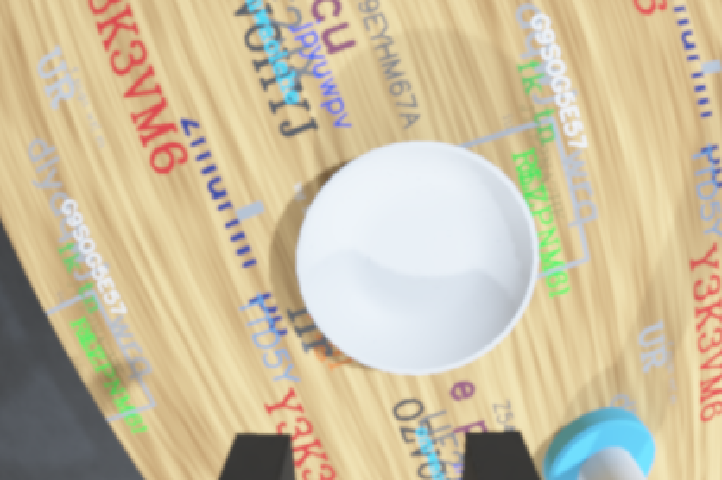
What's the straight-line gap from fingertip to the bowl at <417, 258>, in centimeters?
22.5 cm

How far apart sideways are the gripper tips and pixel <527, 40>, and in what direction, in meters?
0.088 m right

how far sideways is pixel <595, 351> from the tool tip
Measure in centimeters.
15.4 cm right

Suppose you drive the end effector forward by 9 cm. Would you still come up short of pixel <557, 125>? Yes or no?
Yes

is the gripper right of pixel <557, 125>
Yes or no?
No

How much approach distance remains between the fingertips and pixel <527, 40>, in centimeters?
22.7 cm

